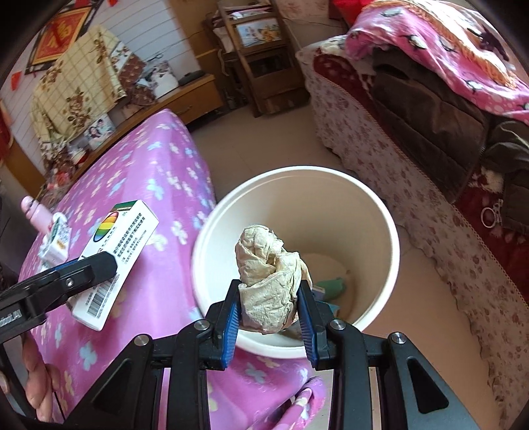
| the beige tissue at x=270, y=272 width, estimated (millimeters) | 38 |
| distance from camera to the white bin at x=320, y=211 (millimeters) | 346 |
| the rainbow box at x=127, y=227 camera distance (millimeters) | 125 |
